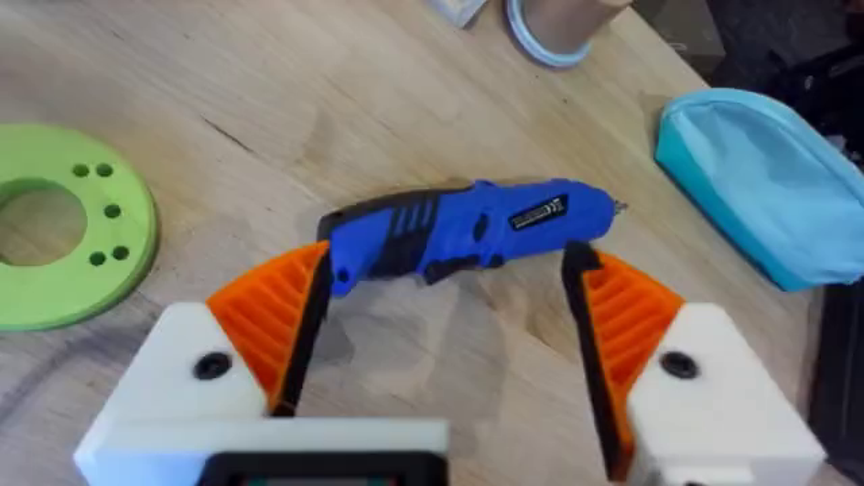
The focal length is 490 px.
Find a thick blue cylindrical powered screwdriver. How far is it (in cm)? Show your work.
Pixel: (434, 231)
Endpoints: (462, 189), (474, 267)
Size in the image = sqrt((474 - 462)**2 + (267 - 189)**2) = 79 px
Physical size ~ 4.6 cm
Distance = focal length * physical size / size in the image = 490 * 4.6 / 79 = 28.5 cm
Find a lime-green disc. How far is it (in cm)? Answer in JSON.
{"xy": [64, 290], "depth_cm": 20.6}
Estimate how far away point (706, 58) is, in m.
1.75
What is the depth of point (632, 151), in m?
0.41
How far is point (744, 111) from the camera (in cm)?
36.6
